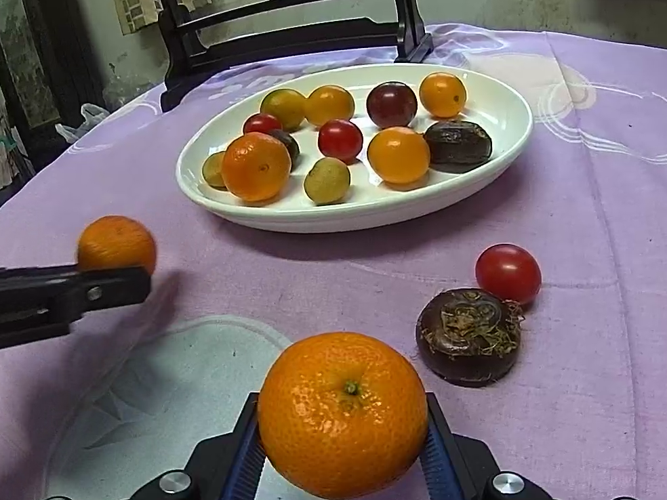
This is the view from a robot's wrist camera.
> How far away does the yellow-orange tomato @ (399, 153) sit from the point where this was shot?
8.9 in
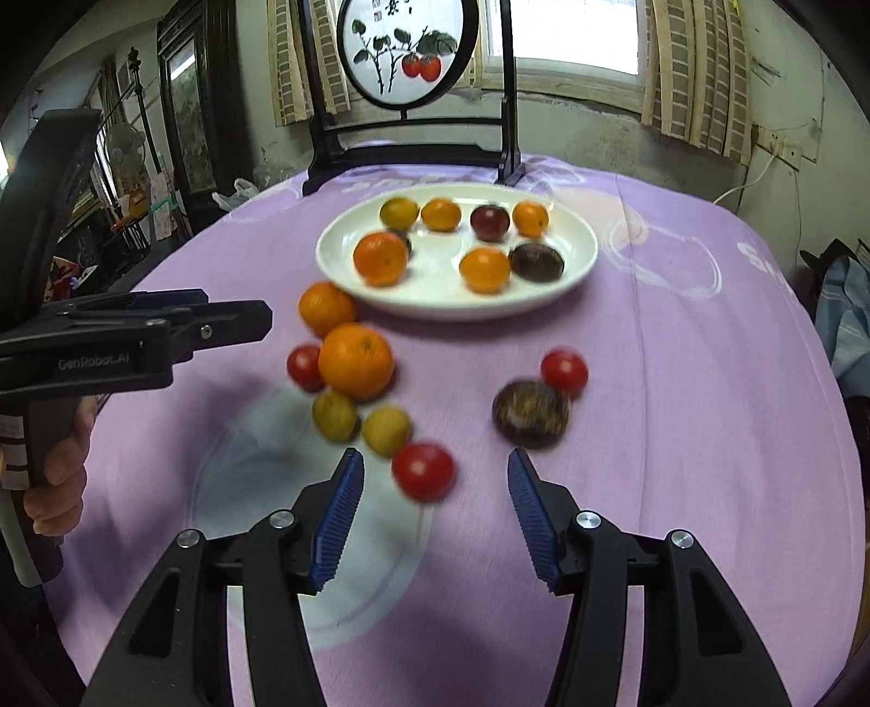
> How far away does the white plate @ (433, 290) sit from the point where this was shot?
10.3 in
